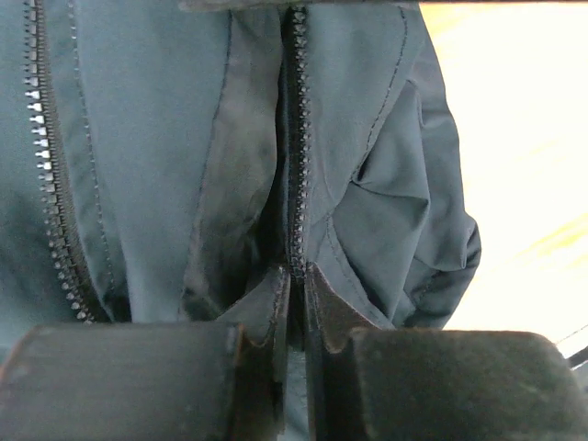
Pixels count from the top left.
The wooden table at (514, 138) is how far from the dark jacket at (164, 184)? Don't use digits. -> two hundred fourteen millimetres
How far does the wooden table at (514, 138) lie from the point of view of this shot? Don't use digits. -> two hundred twenty-four millimetres
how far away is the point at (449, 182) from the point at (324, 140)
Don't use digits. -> ninety-four millimetres
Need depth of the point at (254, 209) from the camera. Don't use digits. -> one hundred thirty-two millimetres
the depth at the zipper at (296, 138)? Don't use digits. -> one hundred twenty-three millimetres
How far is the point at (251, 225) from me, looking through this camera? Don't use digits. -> one hundred thirty-four millimetres
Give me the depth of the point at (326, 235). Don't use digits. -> one hundred sixty-four millimetres
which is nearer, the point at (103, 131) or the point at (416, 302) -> the point at (103, 131)
